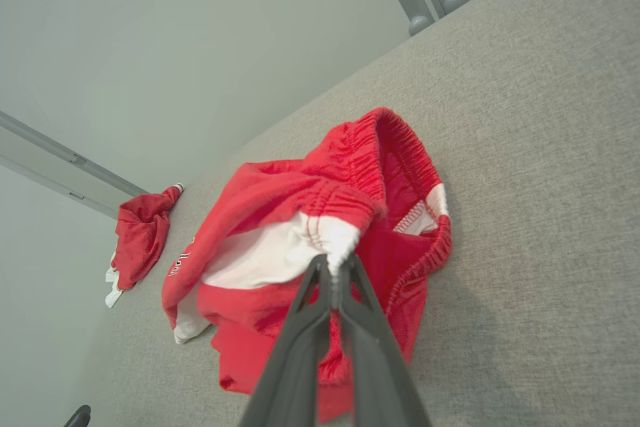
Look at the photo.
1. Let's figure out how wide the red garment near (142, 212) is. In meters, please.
Around 0.074 m across.
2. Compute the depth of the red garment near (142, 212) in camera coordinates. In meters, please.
0.502 m or so.
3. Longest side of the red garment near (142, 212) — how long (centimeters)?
Probably 15.7 cm.
